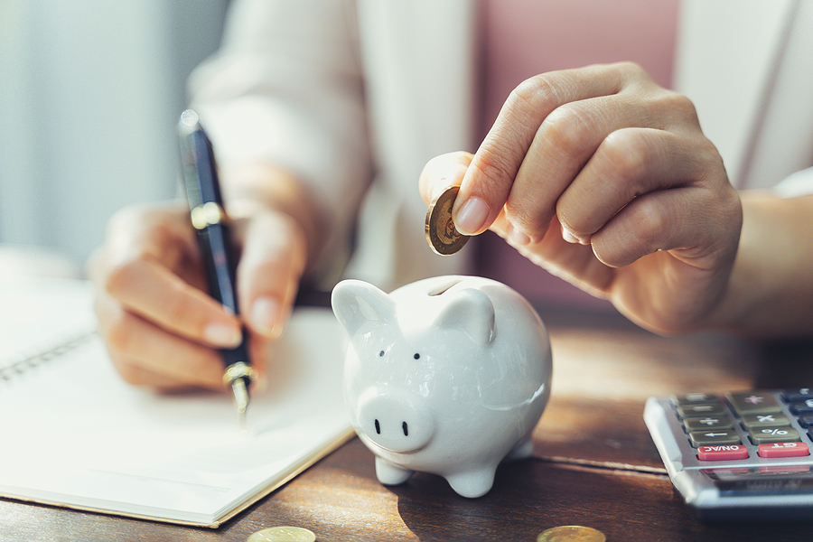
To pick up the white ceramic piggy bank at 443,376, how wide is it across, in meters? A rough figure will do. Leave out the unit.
0.07

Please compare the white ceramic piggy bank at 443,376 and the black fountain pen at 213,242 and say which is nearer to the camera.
white ceramic piggy bank

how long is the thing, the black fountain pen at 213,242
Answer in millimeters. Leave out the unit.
142

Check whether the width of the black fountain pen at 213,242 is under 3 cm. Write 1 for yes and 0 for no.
1

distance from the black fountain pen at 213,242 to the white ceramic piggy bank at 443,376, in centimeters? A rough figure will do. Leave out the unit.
17

